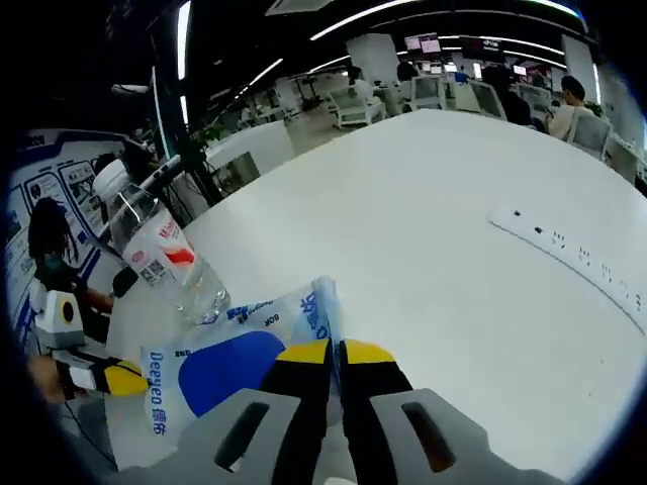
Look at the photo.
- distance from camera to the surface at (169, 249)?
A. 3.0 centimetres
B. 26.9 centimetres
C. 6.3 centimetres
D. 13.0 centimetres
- D
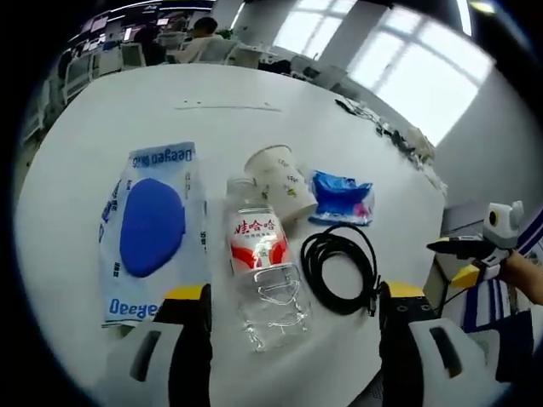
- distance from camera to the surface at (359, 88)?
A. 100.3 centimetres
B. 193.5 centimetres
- B
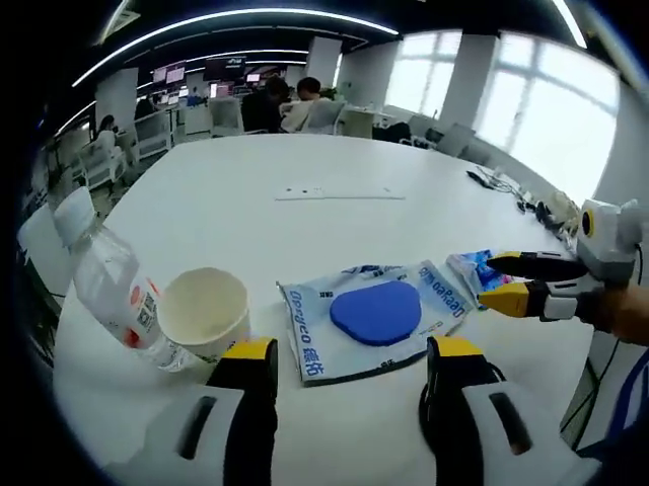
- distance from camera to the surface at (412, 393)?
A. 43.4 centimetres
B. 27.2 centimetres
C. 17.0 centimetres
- C
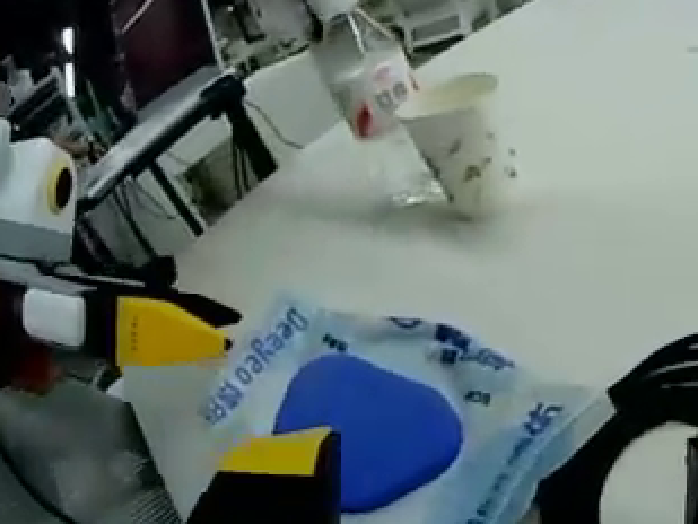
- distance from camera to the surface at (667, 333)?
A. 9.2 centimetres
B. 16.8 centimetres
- B
